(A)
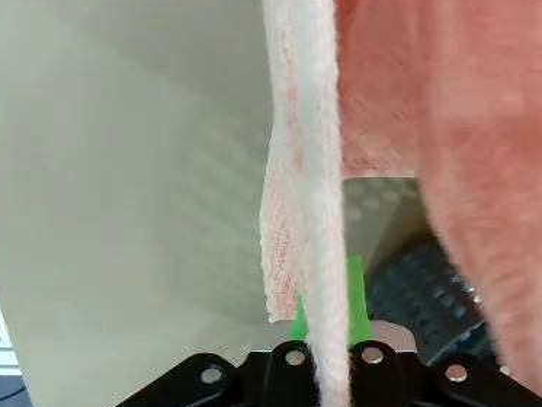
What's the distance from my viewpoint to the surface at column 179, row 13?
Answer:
0.429 m
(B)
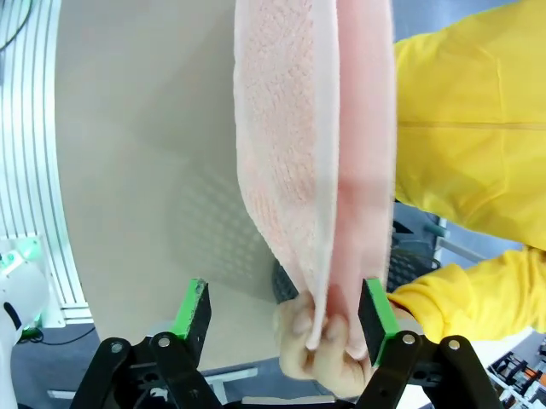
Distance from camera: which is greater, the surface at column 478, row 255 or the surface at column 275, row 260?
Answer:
The surface at column 478, row 255
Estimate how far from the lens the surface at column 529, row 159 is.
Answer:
0.315 m
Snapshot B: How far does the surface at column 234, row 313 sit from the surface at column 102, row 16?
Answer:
0.604 m
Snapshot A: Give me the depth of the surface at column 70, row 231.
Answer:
0.478 m
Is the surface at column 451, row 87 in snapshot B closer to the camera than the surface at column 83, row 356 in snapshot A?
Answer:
Yes
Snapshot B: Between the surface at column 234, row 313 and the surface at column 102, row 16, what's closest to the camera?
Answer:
The surface at column 102, row 16
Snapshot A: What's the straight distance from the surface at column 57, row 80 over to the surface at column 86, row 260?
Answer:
0.172 m
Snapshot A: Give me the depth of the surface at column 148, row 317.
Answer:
0.513 m
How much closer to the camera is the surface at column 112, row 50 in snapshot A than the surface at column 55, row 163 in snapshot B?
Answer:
0.110 m
